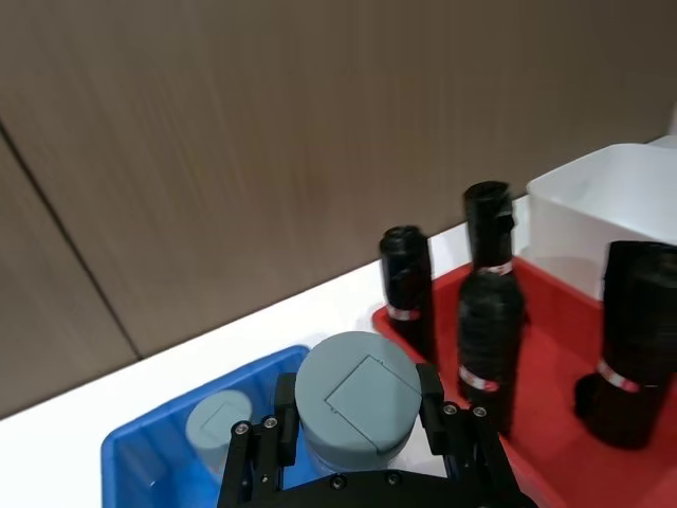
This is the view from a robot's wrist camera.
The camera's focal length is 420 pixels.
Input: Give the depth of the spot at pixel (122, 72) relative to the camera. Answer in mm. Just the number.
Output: 368
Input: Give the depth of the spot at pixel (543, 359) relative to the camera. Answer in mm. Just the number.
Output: 405
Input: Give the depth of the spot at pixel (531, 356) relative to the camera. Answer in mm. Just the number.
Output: 409
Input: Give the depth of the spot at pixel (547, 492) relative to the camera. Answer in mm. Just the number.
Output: 239
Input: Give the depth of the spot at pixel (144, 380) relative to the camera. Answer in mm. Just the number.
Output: 455
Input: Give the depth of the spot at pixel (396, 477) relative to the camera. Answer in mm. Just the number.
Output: 118
